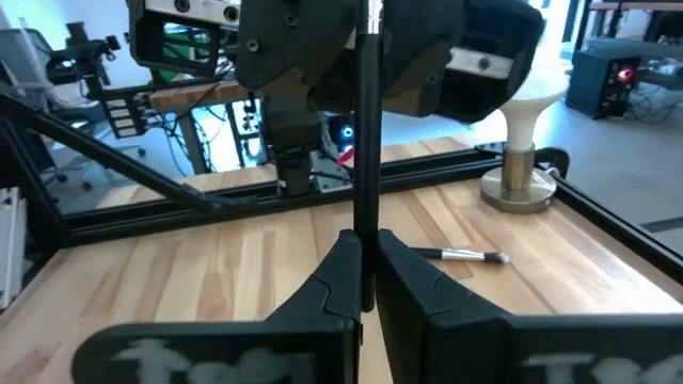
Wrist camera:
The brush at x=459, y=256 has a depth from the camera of 40.1 centimetres.
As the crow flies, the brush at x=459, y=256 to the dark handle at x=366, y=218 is 33.4 centimetres.
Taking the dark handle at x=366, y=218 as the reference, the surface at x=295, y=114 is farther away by 36.6 centimetres.
